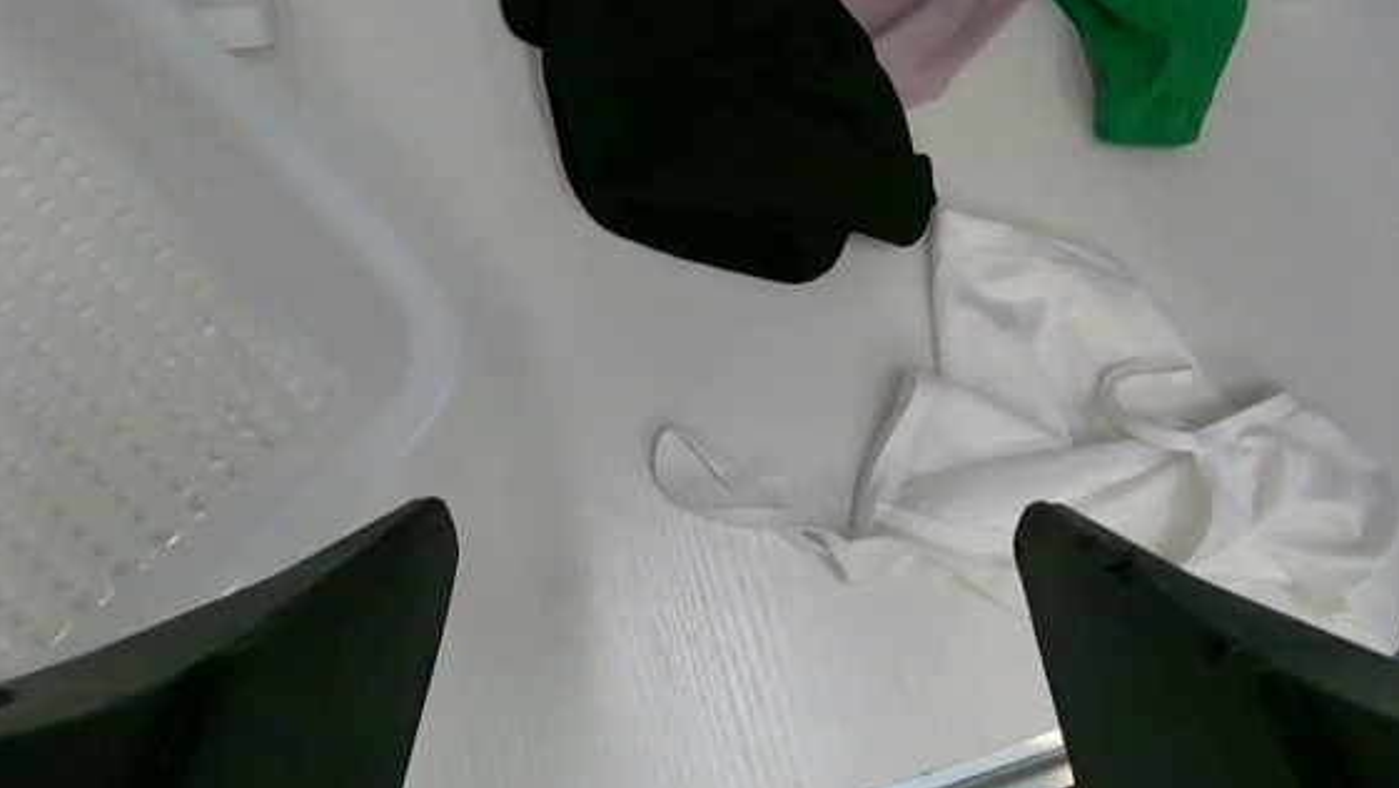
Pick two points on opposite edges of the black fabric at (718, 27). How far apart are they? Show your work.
True size ≈ 15.0 cm
Endpoints: (504, 10), (866, 39)
Apparent size = sqrt((866 - 504)^2 + (39 - 10)^2) = 363 px
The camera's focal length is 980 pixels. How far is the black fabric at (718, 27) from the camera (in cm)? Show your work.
Distance from the camera = focal length * true size / apparent size = 980 * 15.0 / 363 = 40.5 cm
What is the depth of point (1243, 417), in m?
0.433
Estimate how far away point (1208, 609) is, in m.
0.101
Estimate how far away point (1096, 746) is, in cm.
12.3
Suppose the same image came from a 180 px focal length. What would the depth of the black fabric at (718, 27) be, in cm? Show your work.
Distance from the camera = focal length * true size / apparent size = 180 * 15.0 / 363 = 7.4 cm
